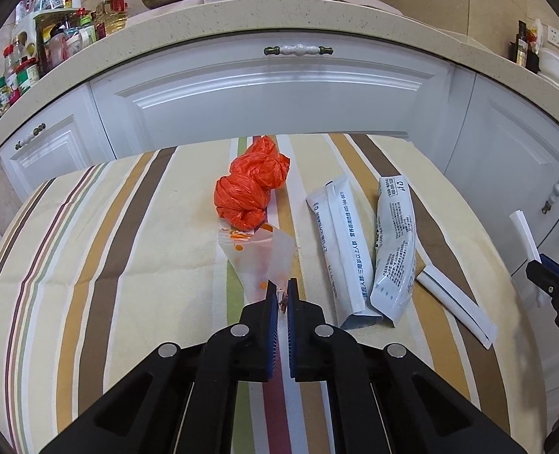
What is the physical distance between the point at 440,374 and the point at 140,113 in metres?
0.539

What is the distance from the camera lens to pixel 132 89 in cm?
30.0

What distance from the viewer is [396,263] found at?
5.11 inches

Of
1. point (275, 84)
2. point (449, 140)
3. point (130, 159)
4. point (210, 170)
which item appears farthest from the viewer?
point (449, 140)

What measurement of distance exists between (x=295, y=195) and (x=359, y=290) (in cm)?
12.3

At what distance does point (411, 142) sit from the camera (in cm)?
51.5

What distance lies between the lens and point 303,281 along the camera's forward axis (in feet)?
0.515

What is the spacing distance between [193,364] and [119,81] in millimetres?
455

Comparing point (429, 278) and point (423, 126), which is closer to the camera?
point (429, 278)

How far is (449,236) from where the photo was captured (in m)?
0.177

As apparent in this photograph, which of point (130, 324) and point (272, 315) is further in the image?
point (130, 324)

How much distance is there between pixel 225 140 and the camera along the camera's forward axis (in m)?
0.311

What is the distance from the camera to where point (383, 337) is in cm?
12.5

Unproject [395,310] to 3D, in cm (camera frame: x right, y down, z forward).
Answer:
(6.8, 4.9, 11.8)

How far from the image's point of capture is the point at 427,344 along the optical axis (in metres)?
0.116

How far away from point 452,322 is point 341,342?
122mm

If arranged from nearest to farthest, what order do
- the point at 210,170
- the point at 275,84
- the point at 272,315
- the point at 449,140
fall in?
the point at 272,315, the point at 210,170, the point at 275,84, the point at 449,140

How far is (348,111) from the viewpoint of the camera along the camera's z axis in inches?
16.82

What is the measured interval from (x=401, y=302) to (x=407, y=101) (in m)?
0.501

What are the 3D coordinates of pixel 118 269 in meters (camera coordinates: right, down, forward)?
(-0.142, 0.037, 0.165)

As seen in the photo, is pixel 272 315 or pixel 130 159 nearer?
pixel 272 315

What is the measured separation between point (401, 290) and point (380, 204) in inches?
3.34

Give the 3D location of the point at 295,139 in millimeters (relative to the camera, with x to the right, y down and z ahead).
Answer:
(21, -119, 302)
